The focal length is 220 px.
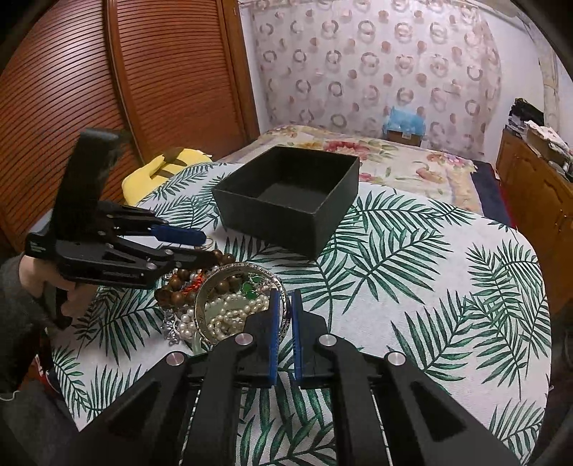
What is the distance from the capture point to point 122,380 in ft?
0.437

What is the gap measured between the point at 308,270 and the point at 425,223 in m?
0.156

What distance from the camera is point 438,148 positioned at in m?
1.502

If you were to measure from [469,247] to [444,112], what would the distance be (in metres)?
1.924

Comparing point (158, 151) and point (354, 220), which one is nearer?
point (354, 220)

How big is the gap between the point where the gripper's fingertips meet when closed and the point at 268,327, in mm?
47

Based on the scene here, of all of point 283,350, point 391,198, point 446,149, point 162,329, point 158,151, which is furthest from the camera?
point 446,149

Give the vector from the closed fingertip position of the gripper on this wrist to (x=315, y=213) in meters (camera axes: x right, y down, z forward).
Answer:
(0.022, -0.059, 0.044)

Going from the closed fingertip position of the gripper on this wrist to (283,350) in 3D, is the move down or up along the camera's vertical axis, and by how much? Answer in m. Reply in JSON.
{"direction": "down", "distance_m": 0.045}

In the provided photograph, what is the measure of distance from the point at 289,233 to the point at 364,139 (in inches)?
48.53

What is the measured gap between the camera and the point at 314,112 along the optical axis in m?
1.872

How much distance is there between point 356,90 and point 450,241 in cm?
195.8

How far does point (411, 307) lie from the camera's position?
0.524 ft

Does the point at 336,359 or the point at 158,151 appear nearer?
the point at 336,359

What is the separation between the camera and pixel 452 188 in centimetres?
75.6

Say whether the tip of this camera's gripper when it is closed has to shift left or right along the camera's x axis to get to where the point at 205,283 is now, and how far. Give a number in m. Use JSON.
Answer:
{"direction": "left", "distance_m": 0.053}

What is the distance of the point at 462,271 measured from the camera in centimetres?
17.1

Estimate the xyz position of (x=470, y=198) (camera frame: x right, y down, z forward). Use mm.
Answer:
(802, -191, 695)

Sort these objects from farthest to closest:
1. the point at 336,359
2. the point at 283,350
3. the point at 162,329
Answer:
the point at 162,329
the point at 283,350
the point at 336,359

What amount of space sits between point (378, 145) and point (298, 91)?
3.951ft

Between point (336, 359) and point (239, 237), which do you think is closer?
point (336, 359)

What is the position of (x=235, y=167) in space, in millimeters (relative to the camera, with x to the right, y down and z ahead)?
(-95, -142, 397)

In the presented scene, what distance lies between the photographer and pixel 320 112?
185.5 cm

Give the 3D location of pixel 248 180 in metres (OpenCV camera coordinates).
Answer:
(-0.049, -0.080, 0.275)

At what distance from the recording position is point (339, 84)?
1.577m

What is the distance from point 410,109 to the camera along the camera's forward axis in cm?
144.3

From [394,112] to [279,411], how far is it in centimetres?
212.3
